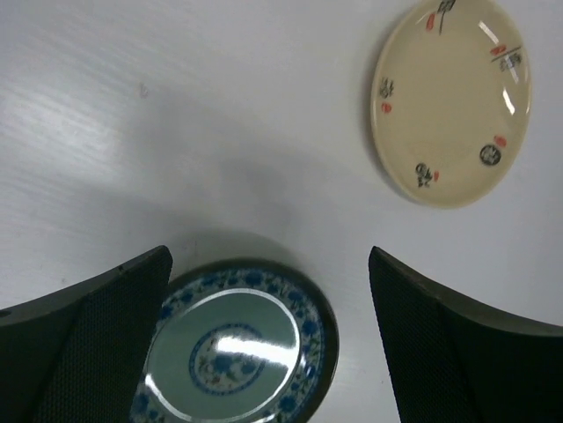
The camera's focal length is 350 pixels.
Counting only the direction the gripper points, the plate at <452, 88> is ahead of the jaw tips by 158 millimetres.
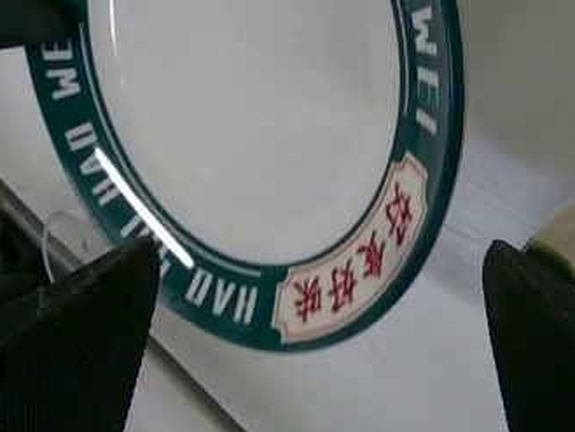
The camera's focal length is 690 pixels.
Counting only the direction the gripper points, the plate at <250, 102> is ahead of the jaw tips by 88 millimetres.
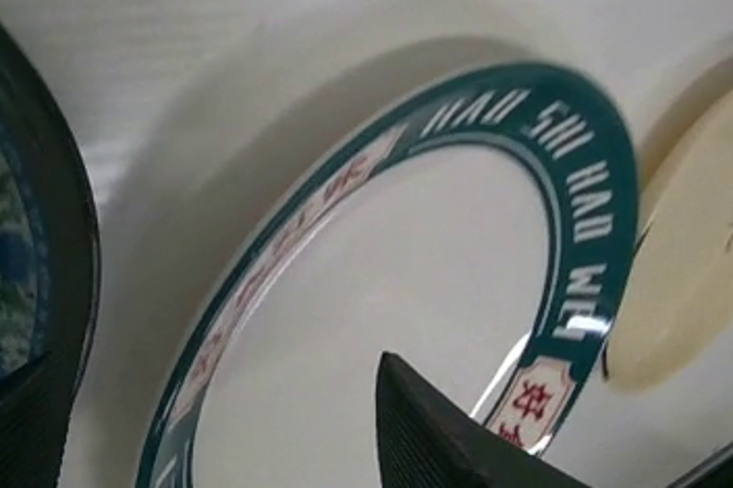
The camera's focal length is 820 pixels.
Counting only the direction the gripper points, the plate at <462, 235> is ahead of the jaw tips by 85 millimetres.
